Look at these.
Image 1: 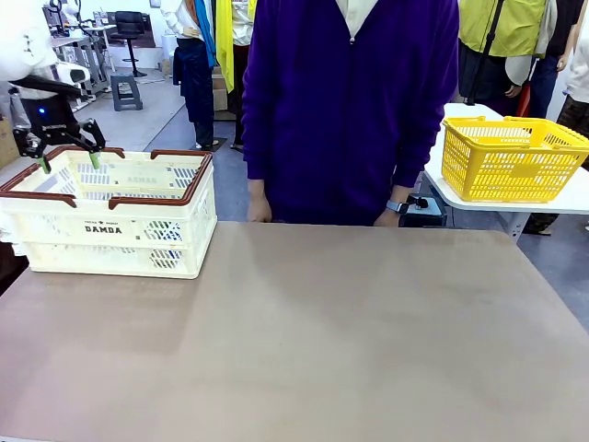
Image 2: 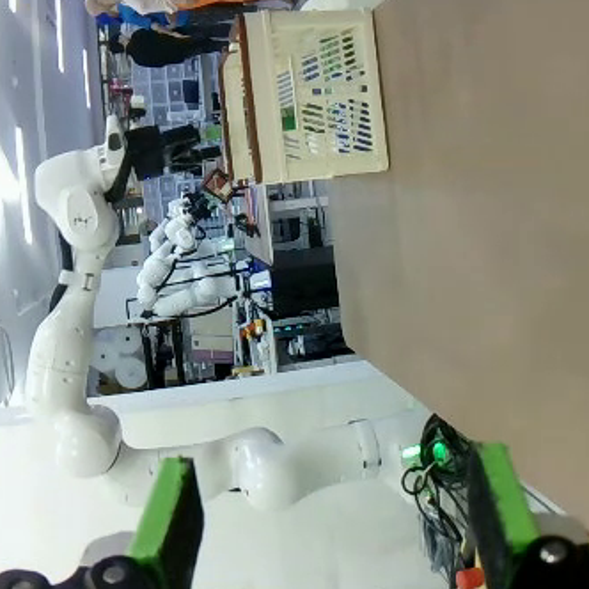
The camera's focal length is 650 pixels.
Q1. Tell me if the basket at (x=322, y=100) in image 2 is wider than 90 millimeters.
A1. Yes

